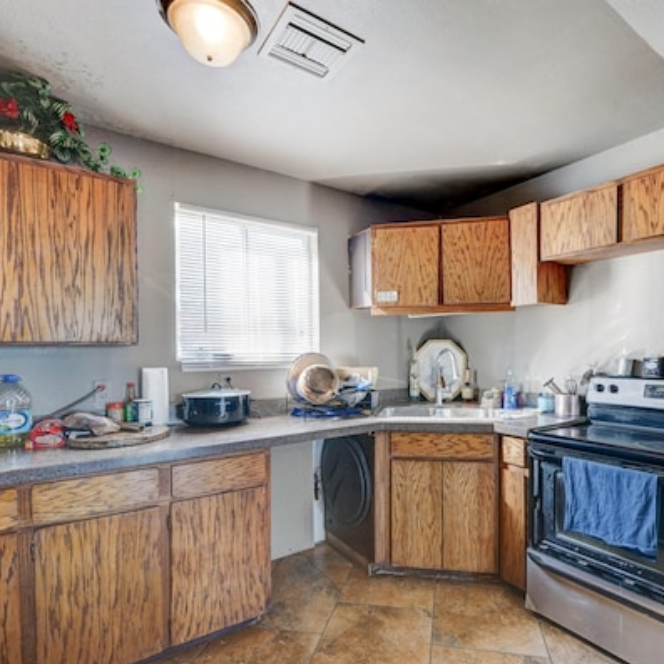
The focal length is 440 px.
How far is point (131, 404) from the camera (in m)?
2.223
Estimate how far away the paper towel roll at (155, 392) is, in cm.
232.2
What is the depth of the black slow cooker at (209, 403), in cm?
225.6
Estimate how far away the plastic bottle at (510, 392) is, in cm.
296.8
